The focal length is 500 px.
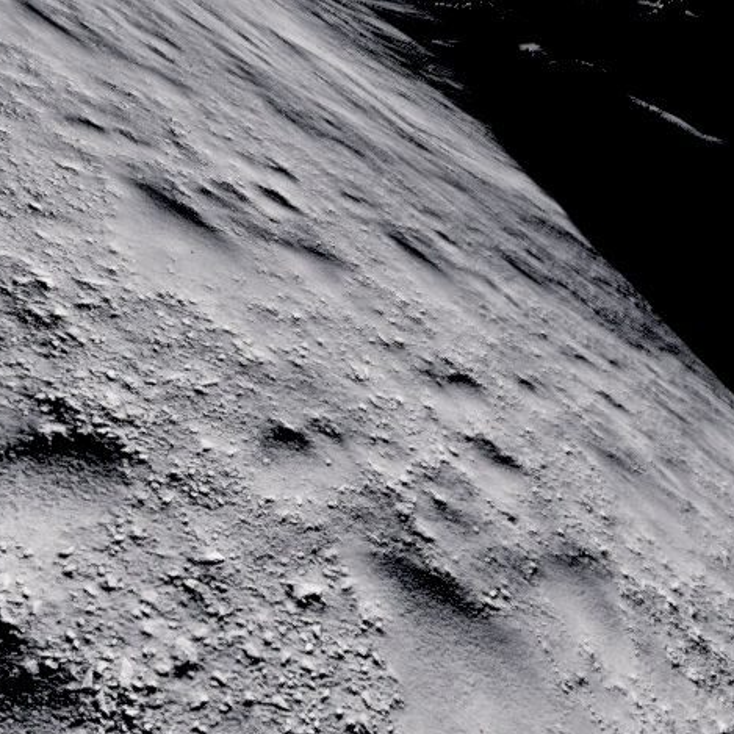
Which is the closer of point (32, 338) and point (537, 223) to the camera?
point (32, 338)

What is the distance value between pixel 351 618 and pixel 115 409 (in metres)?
1.80

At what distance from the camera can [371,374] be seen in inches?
185

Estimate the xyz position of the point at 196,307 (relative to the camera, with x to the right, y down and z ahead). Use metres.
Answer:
(-1.37, -0.47, 3.92)

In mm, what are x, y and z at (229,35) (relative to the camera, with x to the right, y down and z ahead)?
(-3387, -8084, 12074)

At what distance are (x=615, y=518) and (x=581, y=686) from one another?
236 cm

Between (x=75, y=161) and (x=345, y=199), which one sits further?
(x=345, y=199)

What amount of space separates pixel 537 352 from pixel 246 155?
517 centimetres

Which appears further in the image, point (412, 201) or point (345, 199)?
point (412, 201)

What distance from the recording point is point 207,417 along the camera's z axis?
3.18 metres

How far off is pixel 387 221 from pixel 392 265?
1682 mm

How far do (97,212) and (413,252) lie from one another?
500cm

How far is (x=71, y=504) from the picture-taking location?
2.30m

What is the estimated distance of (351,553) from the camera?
121 inches

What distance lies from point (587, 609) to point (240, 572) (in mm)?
2922

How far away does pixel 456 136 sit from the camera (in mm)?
19074

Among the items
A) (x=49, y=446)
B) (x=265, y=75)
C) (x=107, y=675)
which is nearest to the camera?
(x=107, y=675)

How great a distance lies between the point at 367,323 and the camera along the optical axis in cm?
540

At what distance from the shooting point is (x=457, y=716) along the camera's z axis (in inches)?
107

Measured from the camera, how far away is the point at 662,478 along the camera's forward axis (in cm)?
701

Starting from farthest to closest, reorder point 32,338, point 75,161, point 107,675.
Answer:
point 75,161 → point 32,338 → point 107,675

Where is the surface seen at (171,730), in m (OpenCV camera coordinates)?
(-0.79, 1.45, 1.93)

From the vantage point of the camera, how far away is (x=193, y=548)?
2.51 metres
